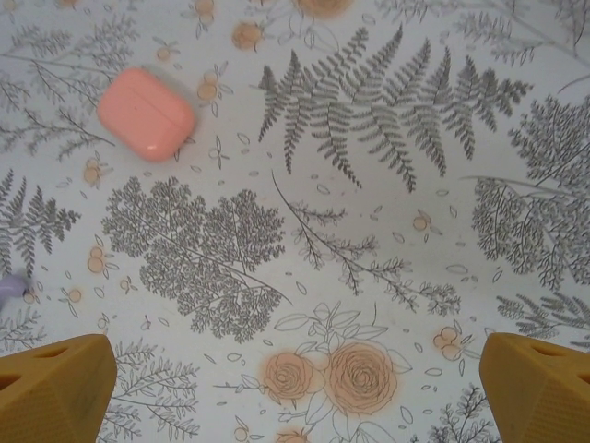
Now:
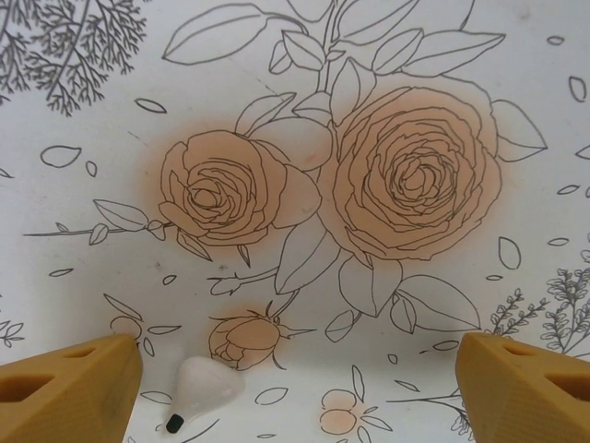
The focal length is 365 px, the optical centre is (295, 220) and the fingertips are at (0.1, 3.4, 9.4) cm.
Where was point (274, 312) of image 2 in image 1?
[304, 433]
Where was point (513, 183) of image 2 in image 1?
[402, 382]
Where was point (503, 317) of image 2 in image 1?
out of view
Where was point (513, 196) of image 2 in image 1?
[402, 388]
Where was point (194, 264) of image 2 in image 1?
[274, 405]
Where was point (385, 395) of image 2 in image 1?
out of view
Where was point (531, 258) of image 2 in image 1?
[417, 419]
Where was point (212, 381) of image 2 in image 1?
out of view
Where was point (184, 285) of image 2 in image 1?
[268, 415]
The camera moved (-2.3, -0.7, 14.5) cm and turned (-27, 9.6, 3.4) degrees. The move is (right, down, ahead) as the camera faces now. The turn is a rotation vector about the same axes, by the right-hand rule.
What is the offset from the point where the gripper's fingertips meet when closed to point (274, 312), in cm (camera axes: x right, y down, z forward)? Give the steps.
In image 1: (304, 433)
Lens distortion: too large to triangulate
Depth ~ 9.0 cm
Right of the camera = (x - centre x) * depth / focal length = (274 - 295) * 9.0 / 365 = -0.5 cm
Down from the camera = (y - centre y) * depth / focal length = (312 - 220) * 9.0 / 365 = 2.3 cm
From the fingertips = (right, down, depth) - fingertips = (-0.5, 2.3, 9.0) - (0.1, 3.4, 9.4) = (-0.6, -1.1, -0.4) cm
If I closed now, would that point be between the fingertips? maybe
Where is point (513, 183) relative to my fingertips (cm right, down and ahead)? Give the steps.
In image 1: (402, 382)
Lens distortion: small
Without the rotation = (402, 382) rotated by (27, -9.6, -3.4) degrees = (335, 194)
Disparity in x = 335 - 513 = -178 px
Pixels from centre = 335 - 295 = 40 px
Depth = (focal length * move right - pixels from centre * move ahead) / disparity = (365 * (-2.3) - 40 * 14.5) / (-178) = (-839.5 - 580) / (-178) = -1419.5 / (-178) = 8.0 cm
Right of the camera = (x - centre x) * depth / focal length = (513 - 295) * 8.0 / 365 = 4.8 cm
Down from the camera = (y - centre y) * depth / focal length = (183 - 220) * 8.0 / 365 = -0.8 cm
From the fingertips = (right, down, depth) - fingertips = (4.8, -0.8, 8.0) - (0.1, 3.4, 9.4) = (4.7, -4.2, -1.4) cm
If I closed now, would that point be between the fingertips? no
